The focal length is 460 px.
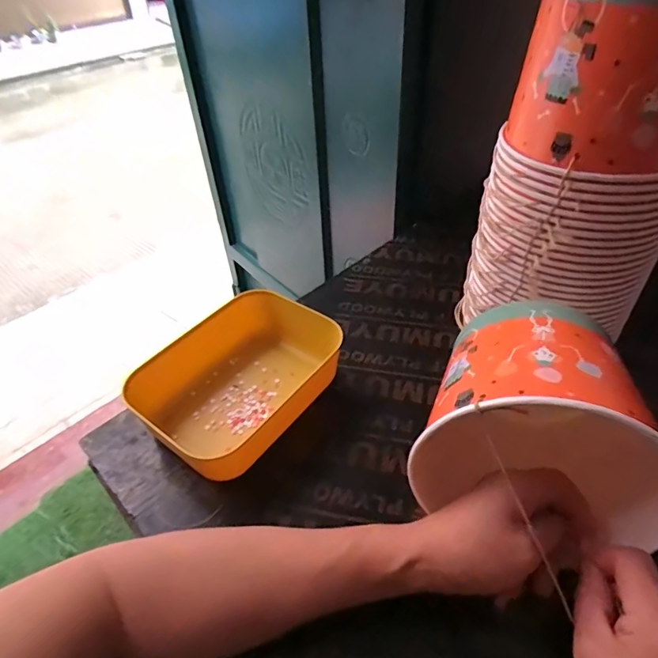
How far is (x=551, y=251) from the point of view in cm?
38.9

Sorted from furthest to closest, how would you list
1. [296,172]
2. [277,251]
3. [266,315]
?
[277,251]
[296,172]
[266,315]

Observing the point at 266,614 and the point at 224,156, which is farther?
the point at 224,156

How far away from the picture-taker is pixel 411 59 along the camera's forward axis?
57.4cm

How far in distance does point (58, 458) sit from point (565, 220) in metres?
1.527

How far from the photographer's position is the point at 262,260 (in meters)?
1.237

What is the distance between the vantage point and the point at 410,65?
57.8cm

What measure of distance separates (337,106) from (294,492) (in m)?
0.612

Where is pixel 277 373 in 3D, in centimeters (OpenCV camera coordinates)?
(-5.5, 4.8, 49.6)

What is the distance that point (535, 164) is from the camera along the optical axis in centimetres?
36.8

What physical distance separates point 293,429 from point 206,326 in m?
0.141

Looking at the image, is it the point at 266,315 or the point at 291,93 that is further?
the point at 291,93

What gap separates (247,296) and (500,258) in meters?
0.265

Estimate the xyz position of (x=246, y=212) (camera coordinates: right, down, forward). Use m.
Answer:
(-0.223, -0.315, 1.232)

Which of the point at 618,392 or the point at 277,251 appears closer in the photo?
the point at 618,392

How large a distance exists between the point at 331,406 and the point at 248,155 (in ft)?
2.601

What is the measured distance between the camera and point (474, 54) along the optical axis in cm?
58.6

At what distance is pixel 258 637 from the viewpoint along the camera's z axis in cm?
29.5

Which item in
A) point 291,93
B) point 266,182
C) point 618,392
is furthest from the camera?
point 266,182

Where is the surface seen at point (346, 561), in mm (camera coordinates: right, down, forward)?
(11, 148, 292)

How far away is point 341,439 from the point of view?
16.96 inches

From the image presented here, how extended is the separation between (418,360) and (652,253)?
0.236 meters

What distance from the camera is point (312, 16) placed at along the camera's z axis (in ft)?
2.256
